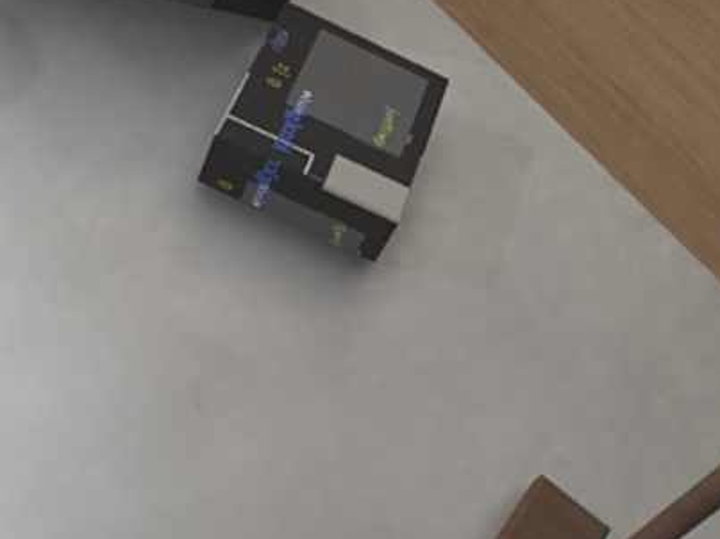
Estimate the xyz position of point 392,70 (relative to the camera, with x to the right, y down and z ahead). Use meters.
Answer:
(0.013, -0.079, 0.484)

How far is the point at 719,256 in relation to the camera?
1703 mm

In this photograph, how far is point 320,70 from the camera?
0.47m

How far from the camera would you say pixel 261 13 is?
1.683 feet

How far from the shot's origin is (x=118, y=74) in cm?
47.1

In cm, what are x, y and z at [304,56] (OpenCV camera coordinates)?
(-2.1, -8.2, 47.1)

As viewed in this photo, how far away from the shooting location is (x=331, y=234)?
455 millimetres

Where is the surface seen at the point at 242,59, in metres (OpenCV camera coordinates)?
(-0.048, -0.085, 0.499)

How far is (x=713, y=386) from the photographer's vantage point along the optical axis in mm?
485

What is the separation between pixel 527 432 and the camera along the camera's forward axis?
1.444 ft

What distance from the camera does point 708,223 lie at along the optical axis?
1735mm

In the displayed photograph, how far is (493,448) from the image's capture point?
431 mm
